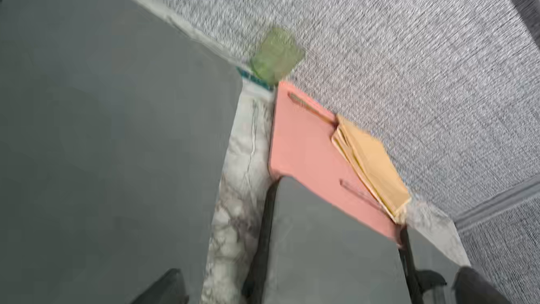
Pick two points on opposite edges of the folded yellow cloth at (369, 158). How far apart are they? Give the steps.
Physical span ~ 25.6 cm
Edge pixels: (337, 115), (406, 208)
Span in pixels = sqrt((406 - 337)**2 + (208 - 115)**2) = 116 px
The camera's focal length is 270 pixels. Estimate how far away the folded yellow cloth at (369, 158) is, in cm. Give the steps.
Distance from the camera = focal length * physical span / span in pixels = 270 * 25.6 / 116 = 59.6 cm
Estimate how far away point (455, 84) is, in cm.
64.0
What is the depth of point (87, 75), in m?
0.26
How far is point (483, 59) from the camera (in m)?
0.60
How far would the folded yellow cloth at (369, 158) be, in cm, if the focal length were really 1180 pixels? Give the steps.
Distance from the camera = focal length * physical span / span in pixels = 1180 * 25.6 / 116 = 260.4 cm
